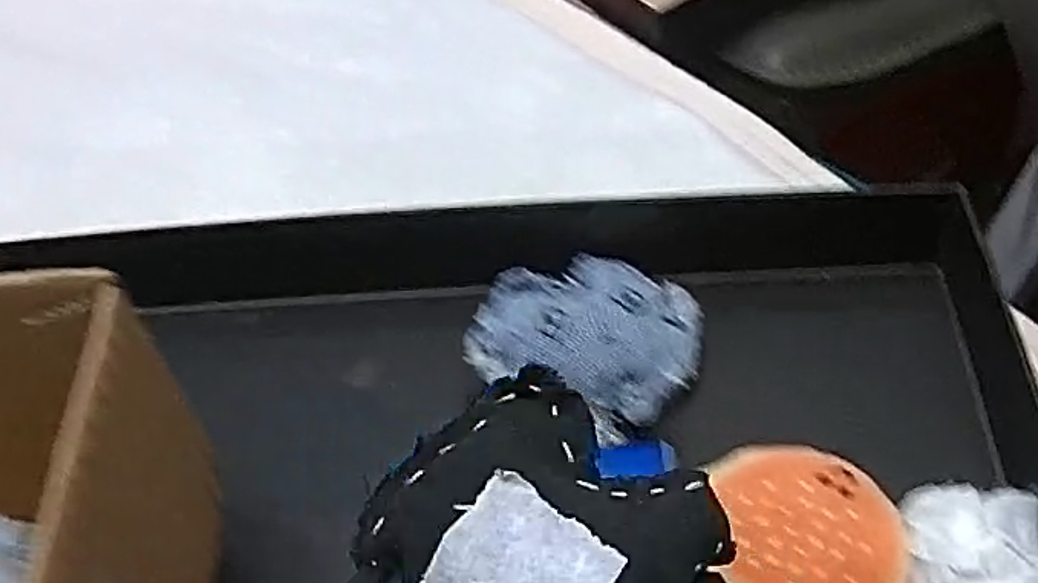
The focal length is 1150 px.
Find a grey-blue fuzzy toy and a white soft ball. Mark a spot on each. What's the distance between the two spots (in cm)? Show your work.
Grey-blue fuzzy toy: at (590, 338), depth ≈ 32.4 cm
White soft ball: at (985, 576), depth ≈ 25.3 cm
Gap in the image plane ≈ 10.7 cm
Depth gap = 32.4 - 25.3 = 7.1 cm
Distance = √(gap in the image plane² + depth gap²) = √(10.7² + 7.1²) = 12.8 cm
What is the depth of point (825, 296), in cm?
35.4
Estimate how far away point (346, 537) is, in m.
0.308
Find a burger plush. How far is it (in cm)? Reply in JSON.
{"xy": [819, 542], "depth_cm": 26.3}
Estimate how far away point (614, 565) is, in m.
0.132
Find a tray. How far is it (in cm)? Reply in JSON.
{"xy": [819, 351], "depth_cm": 34.0}
